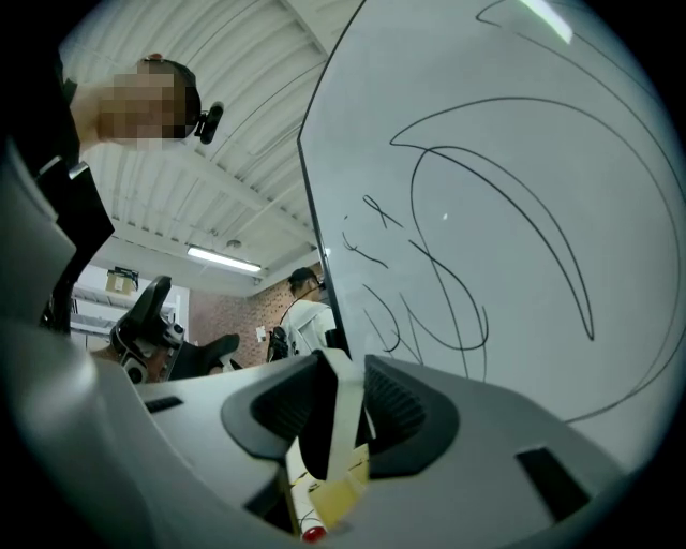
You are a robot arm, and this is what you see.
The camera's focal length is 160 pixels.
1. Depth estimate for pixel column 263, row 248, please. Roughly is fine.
approx. 2.8 m
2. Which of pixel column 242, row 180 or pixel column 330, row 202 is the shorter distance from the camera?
pixel column 330, row 202
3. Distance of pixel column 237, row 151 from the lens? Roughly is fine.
approx. 1.2 m
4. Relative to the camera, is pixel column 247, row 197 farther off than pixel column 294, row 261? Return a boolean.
false
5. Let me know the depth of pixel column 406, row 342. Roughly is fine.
approx. 0.1 m
